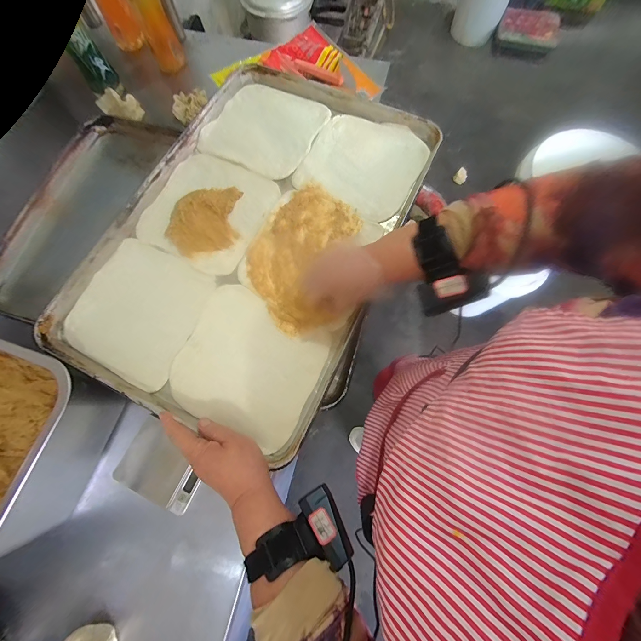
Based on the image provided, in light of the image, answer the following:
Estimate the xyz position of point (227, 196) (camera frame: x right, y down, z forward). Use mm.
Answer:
(-152, -203, 482)

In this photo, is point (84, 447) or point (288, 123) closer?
point (84, 447)

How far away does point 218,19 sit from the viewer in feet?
3.98

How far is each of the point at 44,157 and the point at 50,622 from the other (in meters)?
0.94

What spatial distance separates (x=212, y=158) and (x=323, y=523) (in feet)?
1.84

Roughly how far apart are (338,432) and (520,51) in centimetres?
248.8

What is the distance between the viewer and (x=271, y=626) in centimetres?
24.6

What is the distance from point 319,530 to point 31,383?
461mm

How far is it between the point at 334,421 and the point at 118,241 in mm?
1009

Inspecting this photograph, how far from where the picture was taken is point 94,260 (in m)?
0.44

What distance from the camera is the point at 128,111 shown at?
639 millimetres

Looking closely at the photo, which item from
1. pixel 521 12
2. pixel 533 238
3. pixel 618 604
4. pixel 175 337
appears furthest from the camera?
pixel 521 12

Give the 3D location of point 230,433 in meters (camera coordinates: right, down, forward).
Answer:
(-0.106, 0.133, 0.346)

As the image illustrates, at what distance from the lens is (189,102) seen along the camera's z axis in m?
0.66

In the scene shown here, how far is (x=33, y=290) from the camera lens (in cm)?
48.3

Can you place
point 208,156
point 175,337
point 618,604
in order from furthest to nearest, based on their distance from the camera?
1. point 208,156
2. point 175,337
3. point 618,604

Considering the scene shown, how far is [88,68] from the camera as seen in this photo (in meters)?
0.62

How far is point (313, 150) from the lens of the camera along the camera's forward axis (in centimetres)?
50.9

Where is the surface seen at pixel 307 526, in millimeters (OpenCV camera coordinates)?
(-13, 212, 302)

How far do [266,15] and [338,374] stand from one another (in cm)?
148.6

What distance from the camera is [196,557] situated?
0.43 meters

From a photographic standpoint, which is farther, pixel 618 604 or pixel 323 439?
pixel 323 439

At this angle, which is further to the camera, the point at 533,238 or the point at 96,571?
the point at 96,571
